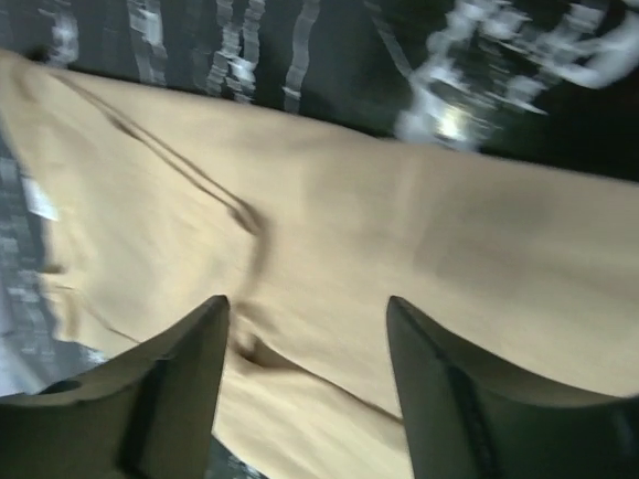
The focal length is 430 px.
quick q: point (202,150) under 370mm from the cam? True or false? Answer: True.
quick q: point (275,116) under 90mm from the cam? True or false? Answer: False.
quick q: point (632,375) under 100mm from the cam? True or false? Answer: False.
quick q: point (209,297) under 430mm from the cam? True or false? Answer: True.
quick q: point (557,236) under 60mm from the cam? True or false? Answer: False.
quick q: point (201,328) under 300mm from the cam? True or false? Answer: True.
